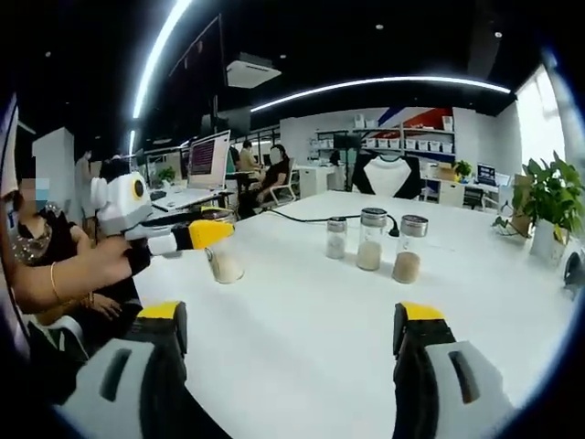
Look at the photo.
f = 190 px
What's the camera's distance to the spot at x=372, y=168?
about 1166 millimetres

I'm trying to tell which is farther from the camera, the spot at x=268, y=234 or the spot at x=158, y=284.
the spot at x=268, y=234

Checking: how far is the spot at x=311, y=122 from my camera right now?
about 5459 millimetres

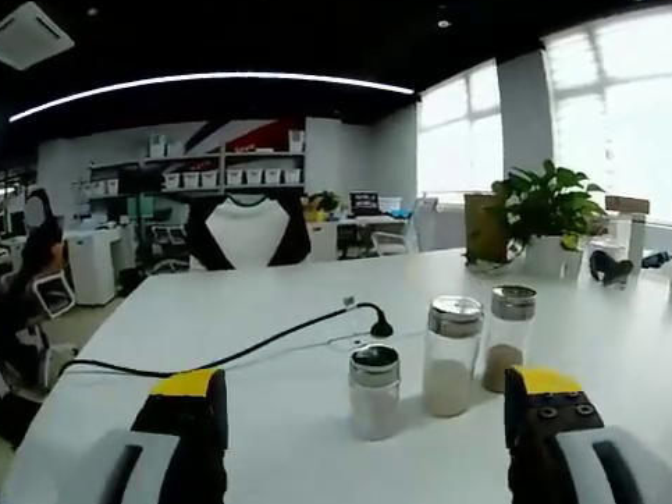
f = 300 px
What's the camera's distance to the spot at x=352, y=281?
about 802 millimetres

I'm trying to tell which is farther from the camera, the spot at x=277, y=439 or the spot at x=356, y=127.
the spot at x=356, y=127

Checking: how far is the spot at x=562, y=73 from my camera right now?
about 1674 millimetres

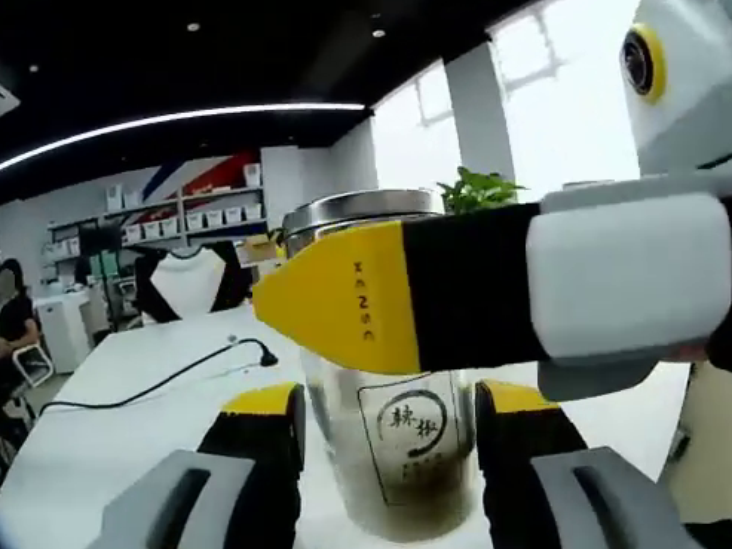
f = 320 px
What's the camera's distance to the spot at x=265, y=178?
about 4913 millimetres

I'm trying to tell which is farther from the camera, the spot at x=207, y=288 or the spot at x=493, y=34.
the spot at x=493, y=34

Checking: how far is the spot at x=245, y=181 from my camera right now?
about 4715 millimetres

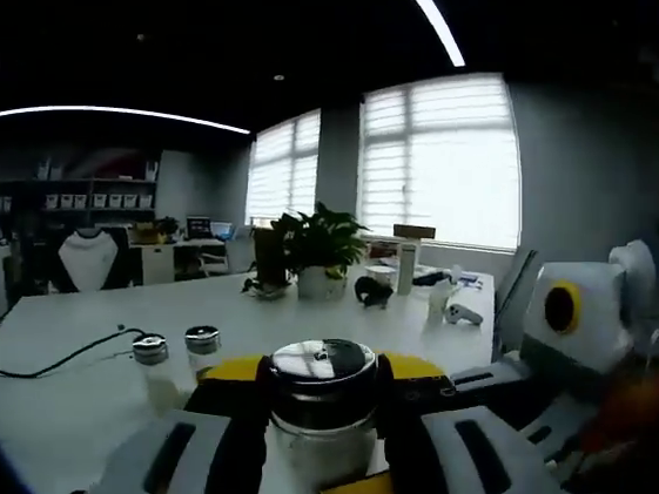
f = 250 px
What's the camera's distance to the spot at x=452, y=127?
about 1990 millimetres

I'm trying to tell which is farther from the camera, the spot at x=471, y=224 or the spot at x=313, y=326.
the spot at x=471, y=224

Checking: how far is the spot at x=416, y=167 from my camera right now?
about 2290 millimetres

